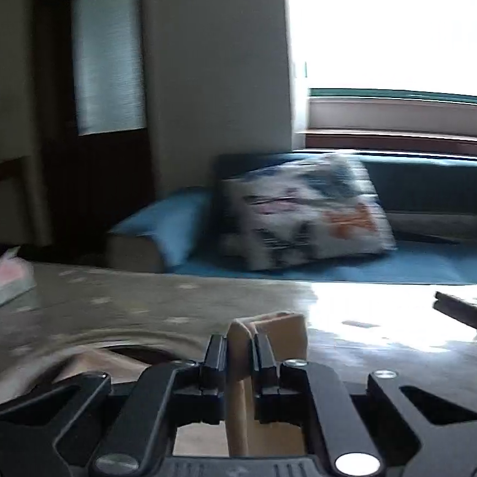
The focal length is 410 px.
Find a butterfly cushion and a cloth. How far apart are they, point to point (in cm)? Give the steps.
Butterfly cushion: at (299, 211), depth ≈ 162.6 cm
Cloth: at (244, 439), depth ≈ 13.1 cm
Offset across the image ≈ 32.1 cm
Depth offset = 162.6 − 13.1 = 149.5 cm
Straight-line distance = √(offset across the image² + depth offset²) = √(32.1² + 149.5²) = 152.9 cm
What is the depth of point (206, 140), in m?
2.107
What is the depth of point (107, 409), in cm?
8.6
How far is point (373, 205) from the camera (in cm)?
166.8
